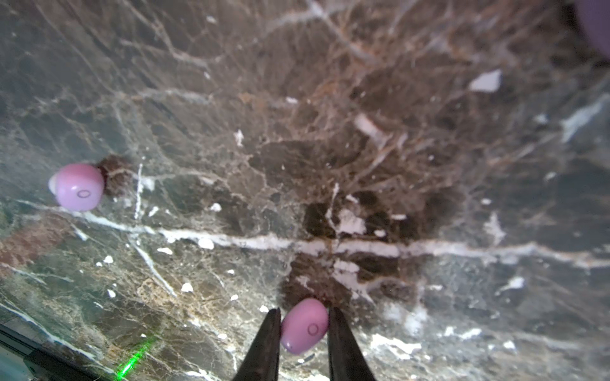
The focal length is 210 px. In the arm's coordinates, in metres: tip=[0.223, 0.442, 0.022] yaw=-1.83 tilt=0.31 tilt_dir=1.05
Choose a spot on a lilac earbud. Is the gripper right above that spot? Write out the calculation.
Lilac earbud: pixel (77, 184)
Where the gripper would land: (300, 320)
Error right in the picture ≈ -0.095 m
Error up in the picture ≈ 0.053 m
Picture right, in the arm's axes = (cos(yaw), sin(yaw)) = (cos(-1.83), sin(-1.83)) = (-0.256, -0.967)
Picture up, in the arm's axes = (-sin(yaw), cos(yaw)) = (0.967, -0.256)
Move = error right · picture right + error up · picture up = -0.095 · (-0.256, -0.967) + 0.053 · (0.967, -0.256) = (0.076, 0.078) m
New position = tip + move = (0.223, 0.442) + (0.076, 0.078) = (0.299, 0.520) m
Length of the move = √(0.076² + 0.078²) = 0.109 m
Lined up (within 0.02 m)? 0.109 ≥ 0.02, so no
